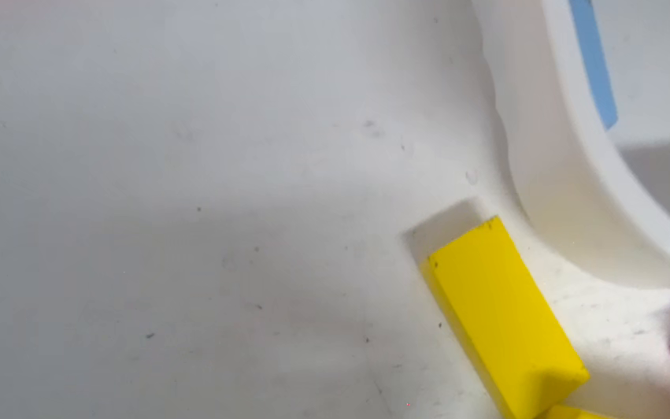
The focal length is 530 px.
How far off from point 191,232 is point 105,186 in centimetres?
2.6

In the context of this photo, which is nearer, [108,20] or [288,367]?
[288,367]

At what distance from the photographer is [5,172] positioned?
6.35 inches

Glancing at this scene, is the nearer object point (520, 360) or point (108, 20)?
point (520, 360)

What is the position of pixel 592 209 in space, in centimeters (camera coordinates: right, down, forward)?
(5.3, 0.0, 10.3)

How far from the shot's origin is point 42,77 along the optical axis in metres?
0.168

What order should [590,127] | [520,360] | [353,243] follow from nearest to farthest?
[590,127]
[520,360]
[353,243]

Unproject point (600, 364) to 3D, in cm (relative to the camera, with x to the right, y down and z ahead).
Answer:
(8.0, 4.3, 14.6)

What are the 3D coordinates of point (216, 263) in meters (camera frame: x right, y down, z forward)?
(-0.032, 0.015, 0.155)

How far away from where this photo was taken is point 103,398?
0.479 feet

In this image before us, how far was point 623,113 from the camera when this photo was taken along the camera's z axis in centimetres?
16.2

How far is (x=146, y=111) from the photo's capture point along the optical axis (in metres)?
0.166

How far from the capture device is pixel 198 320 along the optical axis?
151mm

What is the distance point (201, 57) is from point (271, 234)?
0.176 feet

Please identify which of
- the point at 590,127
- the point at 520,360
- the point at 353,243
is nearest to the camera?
the point at 590,127

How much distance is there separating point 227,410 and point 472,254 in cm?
7.8

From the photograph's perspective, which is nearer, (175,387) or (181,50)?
(175,387)

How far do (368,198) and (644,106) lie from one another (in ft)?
0.306

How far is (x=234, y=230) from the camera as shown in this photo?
0.157 m

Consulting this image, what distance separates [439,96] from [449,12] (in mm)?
27

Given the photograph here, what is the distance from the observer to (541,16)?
0.103 m

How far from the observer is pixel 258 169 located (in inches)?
6.34

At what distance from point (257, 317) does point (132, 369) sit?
35 millimetres
